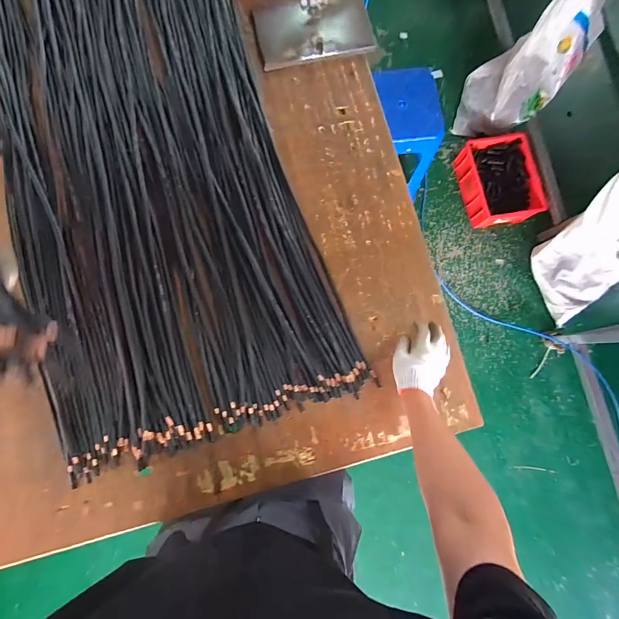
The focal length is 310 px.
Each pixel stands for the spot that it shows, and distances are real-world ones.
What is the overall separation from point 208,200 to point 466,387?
74.8cm

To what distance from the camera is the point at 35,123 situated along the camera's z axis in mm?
744

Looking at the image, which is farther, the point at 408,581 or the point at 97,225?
the point at 408,581

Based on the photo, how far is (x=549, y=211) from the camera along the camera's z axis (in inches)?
56.00

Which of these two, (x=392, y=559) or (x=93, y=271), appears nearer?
(x=93, y=271)

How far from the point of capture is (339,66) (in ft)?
2.657

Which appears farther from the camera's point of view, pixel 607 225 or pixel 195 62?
pixel 607 225

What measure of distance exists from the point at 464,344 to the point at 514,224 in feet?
2.012

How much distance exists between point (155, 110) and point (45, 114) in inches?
10.17

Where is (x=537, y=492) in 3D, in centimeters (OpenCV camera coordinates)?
(105.6, 84.8, 143.6)

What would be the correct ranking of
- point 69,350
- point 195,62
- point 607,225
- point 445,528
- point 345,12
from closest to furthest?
point 445,528, point 69,350, point 195,62, point 345,12, point 607,225

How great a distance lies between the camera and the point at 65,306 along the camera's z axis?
0.701 metres

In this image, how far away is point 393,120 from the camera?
3.880ft

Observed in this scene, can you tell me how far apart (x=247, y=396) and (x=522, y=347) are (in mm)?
1416

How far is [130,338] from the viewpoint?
67.7 cm

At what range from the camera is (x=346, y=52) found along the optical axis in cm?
78.4

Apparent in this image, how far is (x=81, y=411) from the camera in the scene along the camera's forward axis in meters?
0.672

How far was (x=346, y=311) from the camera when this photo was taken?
2.436 feet

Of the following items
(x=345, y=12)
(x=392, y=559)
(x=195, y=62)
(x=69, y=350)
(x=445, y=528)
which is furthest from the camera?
(x=392, y=559)

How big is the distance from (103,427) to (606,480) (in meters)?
1.905

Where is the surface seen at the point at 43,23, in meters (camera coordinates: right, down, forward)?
(-0.662, -0.711, 0.771)

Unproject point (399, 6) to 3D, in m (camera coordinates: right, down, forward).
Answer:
(0.544, -1.829, 1.874)

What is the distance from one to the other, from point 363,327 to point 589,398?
133.2cm
